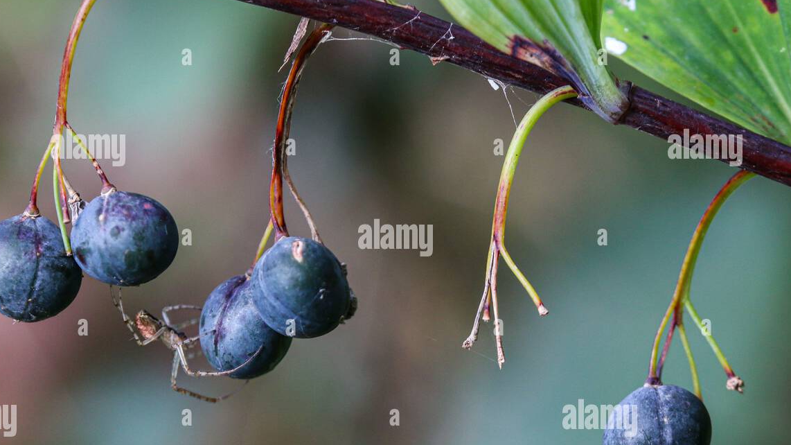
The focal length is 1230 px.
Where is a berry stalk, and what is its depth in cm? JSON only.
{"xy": [61, 102], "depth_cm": 9.2}
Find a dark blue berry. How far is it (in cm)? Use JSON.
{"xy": [659, 438], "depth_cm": 10.4}
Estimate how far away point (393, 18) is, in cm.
9.5
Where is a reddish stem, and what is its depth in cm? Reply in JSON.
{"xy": [284, 127], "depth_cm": 9.5}
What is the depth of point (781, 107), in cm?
10.4
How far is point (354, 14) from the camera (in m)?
0.094
